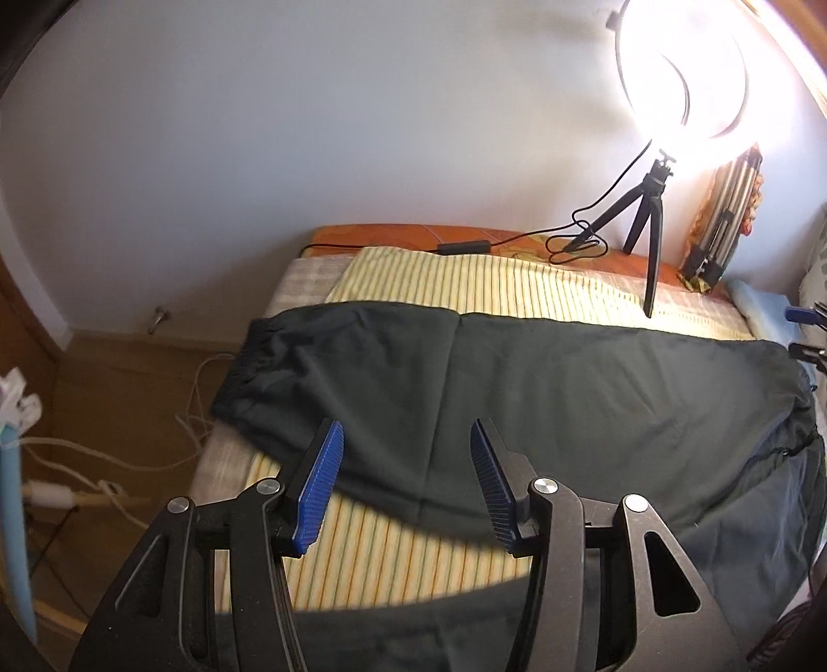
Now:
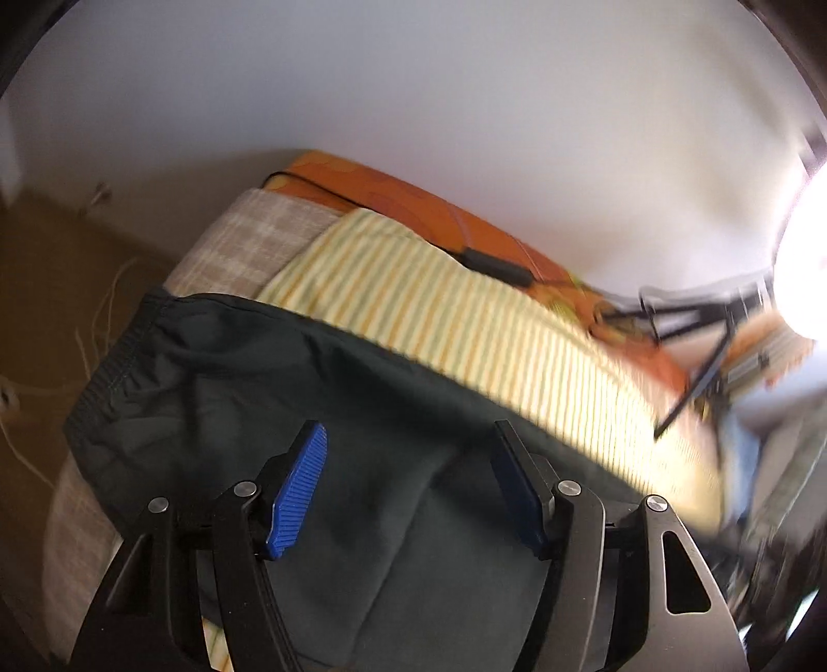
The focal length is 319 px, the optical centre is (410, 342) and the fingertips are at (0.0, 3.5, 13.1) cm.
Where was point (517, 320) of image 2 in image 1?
[485, 270]
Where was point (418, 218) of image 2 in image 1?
[404, 241]
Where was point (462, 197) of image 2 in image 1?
[429, 218]
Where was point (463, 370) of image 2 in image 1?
[454, 306]
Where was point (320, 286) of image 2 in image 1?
[356, 292]
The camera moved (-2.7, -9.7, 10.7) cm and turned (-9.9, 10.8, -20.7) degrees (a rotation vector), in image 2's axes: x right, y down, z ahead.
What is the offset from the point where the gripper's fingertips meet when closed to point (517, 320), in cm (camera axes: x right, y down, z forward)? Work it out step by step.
Match in image 1: (485, 270)
Lens distortion: small
Without the rotation = (485, 270) rotated by (9.9, -10.8, 20.7) degrees = (457, 235)
Parallax in y = 235 - 320 = -85 px
Pixels from centre = 235 - 342 = -107 px
Depth = (focal length · move down - pixels from centre · move ahead) / parallax = (319 · (-9.7) - (-107) · 10.7) / (-85) = (-3094.3 - (-1144.9)) / (-85) = -1949.4 / (-85) = 22.9 cm
Right of the camera ≈ 8.0 cm
Down from the camera ≈ -1.6 cm
Offset = (right, down, depth) - fingertips = (8.0, -1.6, 22.9) - (0.0, 3.5, 13.1) = (8.0, -5.1, 9.8) cm
Between the fingers? no
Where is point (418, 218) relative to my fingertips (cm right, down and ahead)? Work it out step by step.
Match in image 1: (404, 241)
Lens distortion: small
Without the rotation = (404, 241) rotated by (9.9, -10.8, 20.7) degrees = (392, 169)
Parallax in y = 169 - 218 = -49 px
Pixels from centre = 169 - 342 = -173 px
Depth = (focal length · move down - pixels from centre · move ahead) / parallax = (319 · (-9.7) - (-173) · 10.7) / (-49) = (-3094.3 - (-1851.1)) / (-49) = -1243.2 / (-49) = 25.4 cm
Right of the camera ≈ 0.7 cm
Down from the camera ≈ -10.4 cm
Offset = (right, down, depth) - fingertips = (0.7, -10.4, 25.4) - (0.0, 3.5, 13.1) = (0.7, -13.9, 12.3) cm
Between the fingers? no
